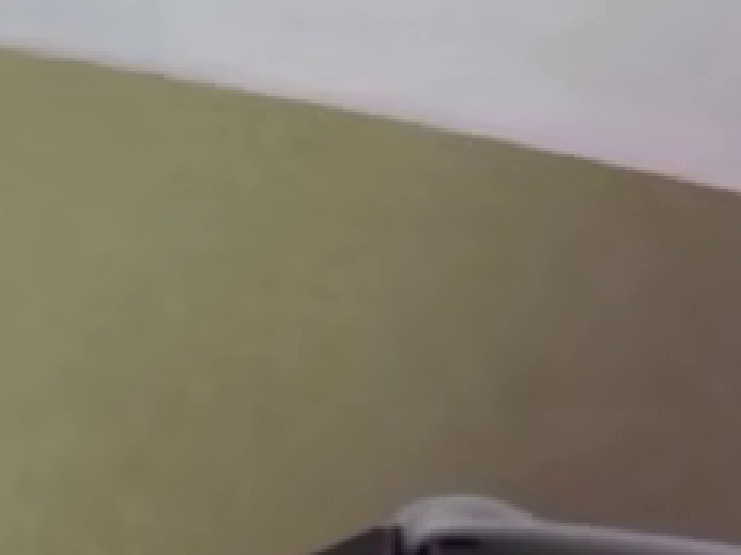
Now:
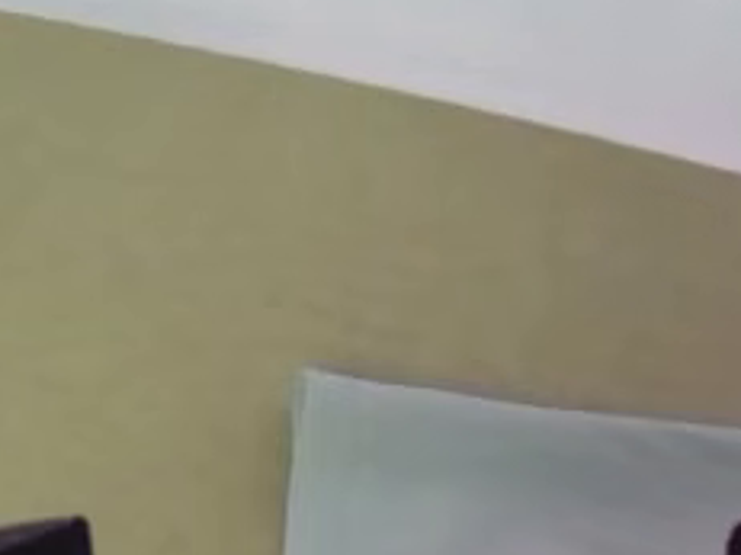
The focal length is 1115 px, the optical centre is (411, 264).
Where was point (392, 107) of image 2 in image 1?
[586, 183]
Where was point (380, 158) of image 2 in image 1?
[570, 315]
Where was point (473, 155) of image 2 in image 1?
out of view
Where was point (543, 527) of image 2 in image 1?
out of view
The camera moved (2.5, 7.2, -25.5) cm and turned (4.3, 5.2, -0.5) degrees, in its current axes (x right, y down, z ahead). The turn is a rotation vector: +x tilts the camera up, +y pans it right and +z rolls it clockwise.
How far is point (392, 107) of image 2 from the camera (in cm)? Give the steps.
Match in image 1: (586, 183)
Lens distortion: small
Without the rotation = (586, 183) rotated by (-4.3, -5.2, 0.5) degrees = (483, 268)
Disparity in y = 268 - 107 = 161 px
Pixels from centre = 268 - 264 = 4 px
Depth = (focal length · move down - pixels from centre · move ahead) / disparity = (1115 · 7.2 - 4 · (-25.5)) / 161 = (8028 - (-102)) / 161 = 8130 / 161 = 50.5 cm
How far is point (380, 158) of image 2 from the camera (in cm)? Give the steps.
Match in image 1: (570, 315)
Lens distortion: small
Without the rotation = (570, 315) rotated by (-4.3, -5.2, 0.5) degrees = (468, 399)
Disparity in y = 399 - 158 = 241 px
Pixels from centre = 399 - 264 = 135 px
Depth = (focal length · move down - pixels from centre · move ahead) / disparity = (1115 · 7.2 - 135 · (-25.5)) / 241 = (8028 - (-3442.5)) / 241 = 11470.5 / 241 = 47.6 cm
